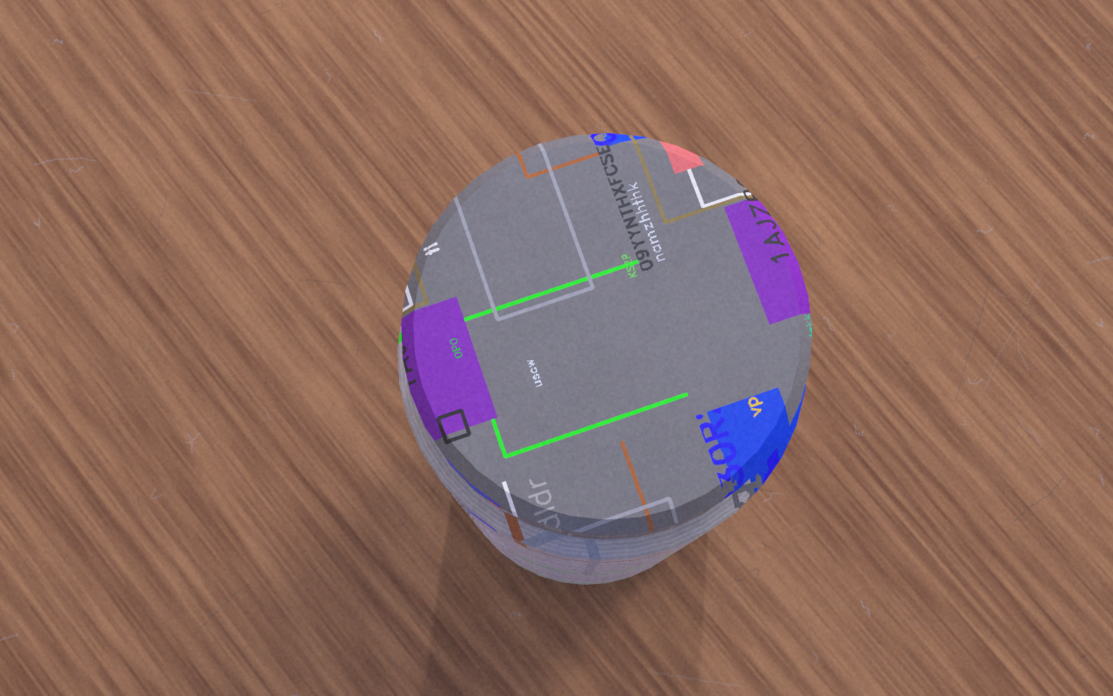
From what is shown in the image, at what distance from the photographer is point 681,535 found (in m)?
0.204

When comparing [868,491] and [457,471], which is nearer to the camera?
[457,471]

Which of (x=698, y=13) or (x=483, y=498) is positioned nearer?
(x=483, y=498)

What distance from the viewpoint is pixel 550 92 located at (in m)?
0.362

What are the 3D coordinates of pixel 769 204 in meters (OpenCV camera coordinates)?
(0.057, -0.039, 0.355)

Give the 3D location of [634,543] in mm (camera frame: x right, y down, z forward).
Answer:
(12, 30, 203)

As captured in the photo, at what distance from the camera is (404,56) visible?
364 mm

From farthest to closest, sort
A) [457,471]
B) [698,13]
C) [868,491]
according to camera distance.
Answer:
[698,13], [868,491], [457,471]

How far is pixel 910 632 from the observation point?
33.2 cm

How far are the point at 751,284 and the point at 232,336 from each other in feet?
0.631

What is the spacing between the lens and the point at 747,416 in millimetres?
189

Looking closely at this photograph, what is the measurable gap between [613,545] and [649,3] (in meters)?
0.207

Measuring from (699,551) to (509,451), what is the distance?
0.159m

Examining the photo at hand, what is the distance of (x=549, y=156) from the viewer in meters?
0.197

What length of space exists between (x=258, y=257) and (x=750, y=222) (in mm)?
191

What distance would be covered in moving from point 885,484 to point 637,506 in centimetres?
17.0

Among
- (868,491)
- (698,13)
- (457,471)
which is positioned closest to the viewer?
(457,471)

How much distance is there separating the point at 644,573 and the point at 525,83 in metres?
0.136

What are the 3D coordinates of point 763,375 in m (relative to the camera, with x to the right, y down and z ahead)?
(0.030, 0.004, 0.190)

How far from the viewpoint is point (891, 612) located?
0.333m

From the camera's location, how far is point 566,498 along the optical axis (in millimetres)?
187

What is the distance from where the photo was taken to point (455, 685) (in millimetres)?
330
